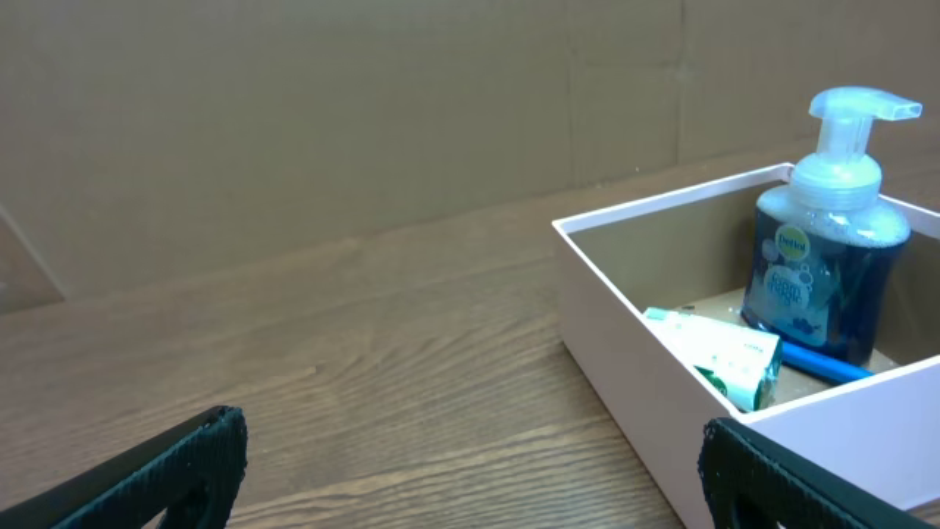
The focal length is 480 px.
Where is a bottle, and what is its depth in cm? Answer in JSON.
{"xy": [830, 234], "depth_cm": 27.1}
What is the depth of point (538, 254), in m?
0.499
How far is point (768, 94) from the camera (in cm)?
62.3
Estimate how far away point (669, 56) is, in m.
0.577
